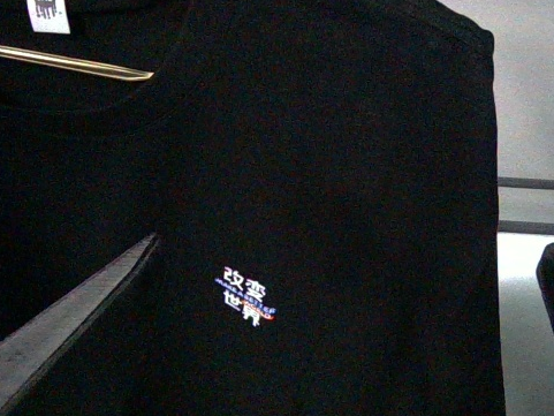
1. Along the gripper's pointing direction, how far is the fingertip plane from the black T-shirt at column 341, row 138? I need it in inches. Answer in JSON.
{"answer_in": 5.0}
